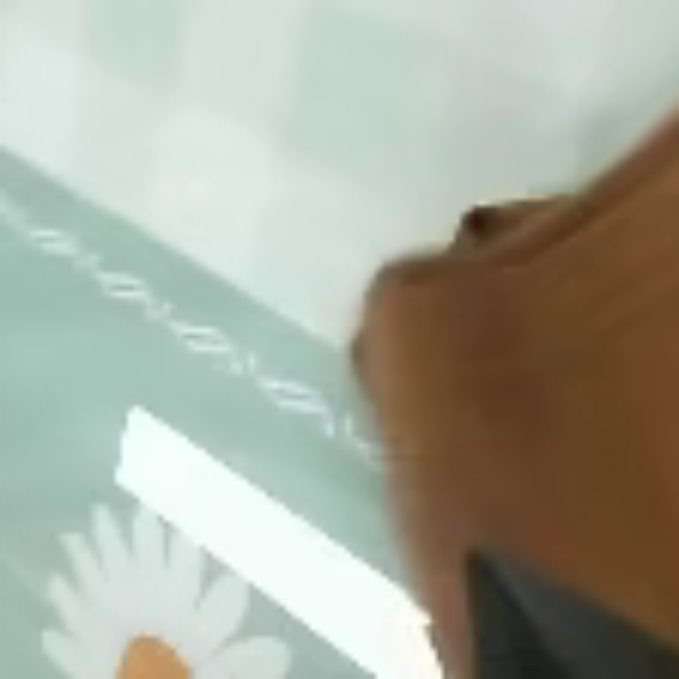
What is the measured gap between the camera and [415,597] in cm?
34.9

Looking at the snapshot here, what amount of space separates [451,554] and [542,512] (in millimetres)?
25

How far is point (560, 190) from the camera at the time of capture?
0.304 meters

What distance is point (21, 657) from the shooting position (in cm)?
48.7

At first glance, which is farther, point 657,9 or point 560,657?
point 657,9

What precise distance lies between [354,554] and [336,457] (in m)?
0.026

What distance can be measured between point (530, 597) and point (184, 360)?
0.232m

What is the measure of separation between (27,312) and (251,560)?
0.392ft

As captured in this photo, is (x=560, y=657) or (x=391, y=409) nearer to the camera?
(x=560, y=657)

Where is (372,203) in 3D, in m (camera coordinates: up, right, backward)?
(0.033, 0.008, -0.341)

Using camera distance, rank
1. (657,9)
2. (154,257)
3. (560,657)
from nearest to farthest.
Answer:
(560,657)
(657,9)
(154,257)

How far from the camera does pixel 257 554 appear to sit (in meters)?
0.392

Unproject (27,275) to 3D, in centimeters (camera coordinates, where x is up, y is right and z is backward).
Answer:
(2.1, -10.2, -44.6)

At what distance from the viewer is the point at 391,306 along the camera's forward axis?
0.332m

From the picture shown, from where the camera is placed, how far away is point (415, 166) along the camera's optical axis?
1.083 ft

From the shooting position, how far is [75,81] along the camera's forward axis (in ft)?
1.359

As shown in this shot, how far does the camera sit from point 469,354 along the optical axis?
321 mm

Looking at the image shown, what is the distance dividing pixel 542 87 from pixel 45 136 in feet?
0.605

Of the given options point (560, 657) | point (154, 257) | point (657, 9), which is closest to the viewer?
point (560, 657)

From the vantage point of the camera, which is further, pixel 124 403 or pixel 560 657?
pixel 124 403

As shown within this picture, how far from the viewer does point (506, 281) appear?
0.314 m

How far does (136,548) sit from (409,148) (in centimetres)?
16.8

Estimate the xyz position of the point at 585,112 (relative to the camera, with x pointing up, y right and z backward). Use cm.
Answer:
(4.8, 5.1, -29.7)
